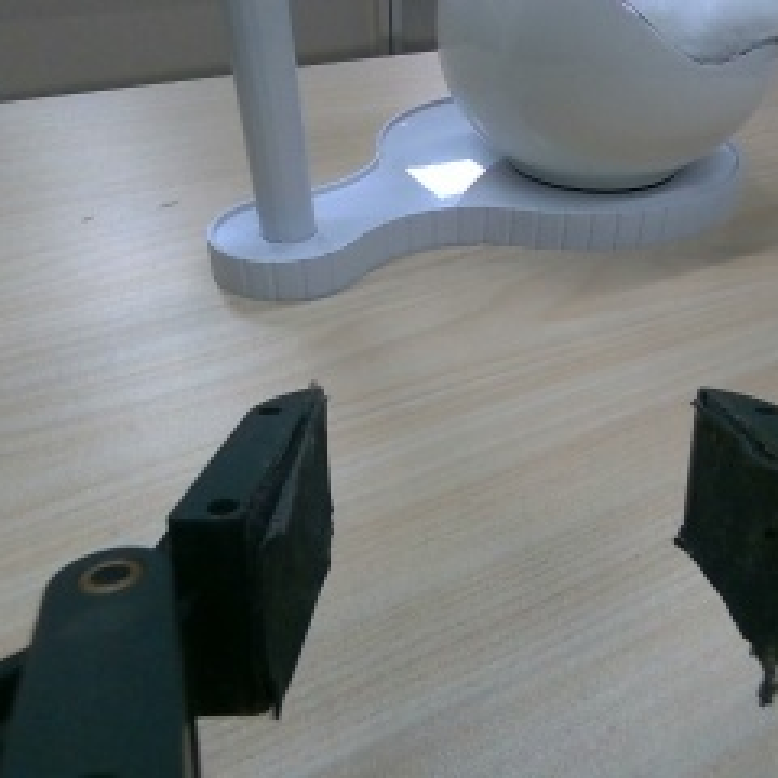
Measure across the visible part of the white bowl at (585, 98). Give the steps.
Physical span ≈ 11.3 cm
Edges: (452, 95), (760, 95)
Span in the image = 760 − 452 = 308 px
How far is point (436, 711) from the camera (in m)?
0.126
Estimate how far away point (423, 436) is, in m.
0.186
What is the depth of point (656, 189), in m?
0.284
